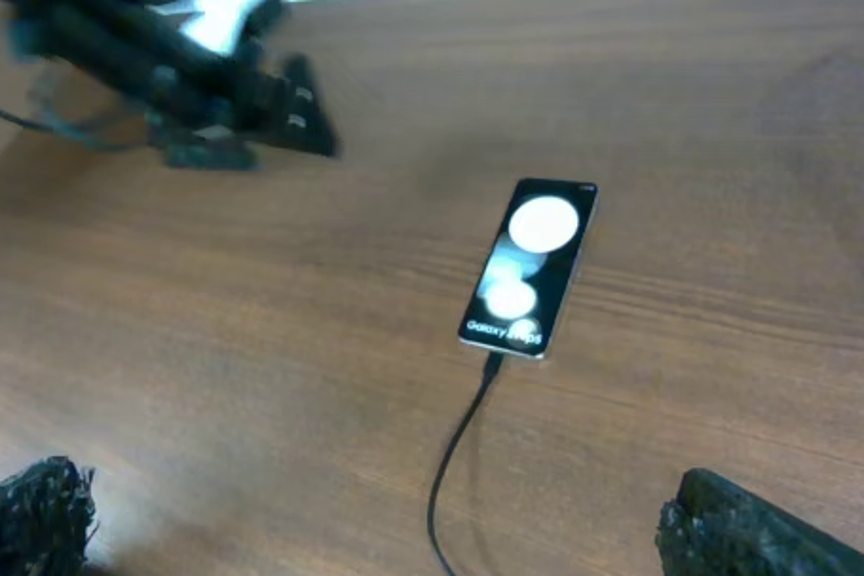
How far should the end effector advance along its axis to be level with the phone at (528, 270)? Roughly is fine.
Estimated 0.38 m.
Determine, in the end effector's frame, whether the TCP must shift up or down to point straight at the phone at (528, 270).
Shift down.
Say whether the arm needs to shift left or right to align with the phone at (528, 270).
Easy: right.
